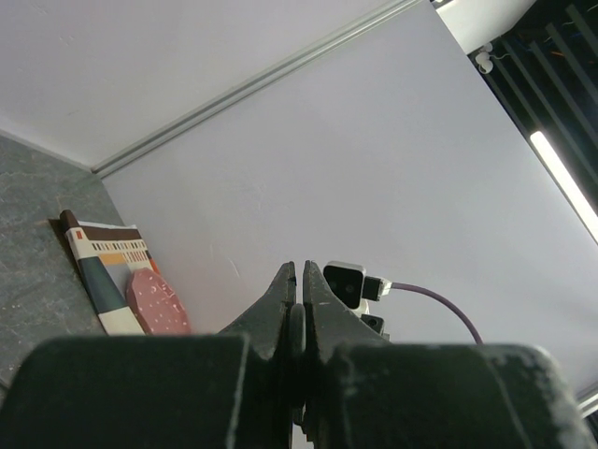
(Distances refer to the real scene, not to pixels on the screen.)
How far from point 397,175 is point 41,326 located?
28.65 inches

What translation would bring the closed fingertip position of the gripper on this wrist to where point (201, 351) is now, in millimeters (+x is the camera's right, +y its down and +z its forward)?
(-8, -7, -114)

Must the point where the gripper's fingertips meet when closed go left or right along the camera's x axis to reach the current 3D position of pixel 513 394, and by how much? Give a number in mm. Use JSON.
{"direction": "right", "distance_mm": 20}

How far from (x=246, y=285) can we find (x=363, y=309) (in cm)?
51.8

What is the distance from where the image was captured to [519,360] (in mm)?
34

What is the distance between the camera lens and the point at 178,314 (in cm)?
79.3

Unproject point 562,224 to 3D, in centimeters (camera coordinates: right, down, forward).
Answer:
(60.2, -0.4, 84.3)

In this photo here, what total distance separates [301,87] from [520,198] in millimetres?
583

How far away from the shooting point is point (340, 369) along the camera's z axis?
0.033 meters

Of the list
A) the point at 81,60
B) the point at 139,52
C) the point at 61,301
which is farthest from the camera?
the point at 139,52

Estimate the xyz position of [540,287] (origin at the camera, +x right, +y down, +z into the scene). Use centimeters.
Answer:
(54.3, 14.2, 83.4)

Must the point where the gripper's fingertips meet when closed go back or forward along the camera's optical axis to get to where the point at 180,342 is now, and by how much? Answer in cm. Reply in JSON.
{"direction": "back", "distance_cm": 11.5}

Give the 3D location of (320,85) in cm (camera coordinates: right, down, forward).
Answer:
(3.8, -33.9, 88.2)

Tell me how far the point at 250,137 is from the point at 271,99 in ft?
0.341

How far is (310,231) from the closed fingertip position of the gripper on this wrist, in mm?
709

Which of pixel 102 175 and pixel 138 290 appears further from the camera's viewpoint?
pixel 102 175

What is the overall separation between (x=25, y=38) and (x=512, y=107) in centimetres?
293.2

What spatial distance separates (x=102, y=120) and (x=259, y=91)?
0.355 metres

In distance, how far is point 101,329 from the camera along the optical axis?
54.9cm

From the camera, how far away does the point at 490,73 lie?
2.687 m

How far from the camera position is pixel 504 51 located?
8.487 ft

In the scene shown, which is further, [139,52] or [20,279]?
[139,52]

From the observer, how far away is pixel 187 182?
0.875 m

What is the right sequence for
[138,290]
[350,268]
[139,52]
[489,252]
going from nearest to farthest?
[350,268], [139,52], [138,290], [489,252]

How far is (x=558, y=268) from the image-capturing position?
836 mm

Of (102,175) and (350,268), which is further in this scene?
(102,175)

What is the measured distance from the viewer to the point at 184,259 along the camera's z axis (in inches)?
33.81
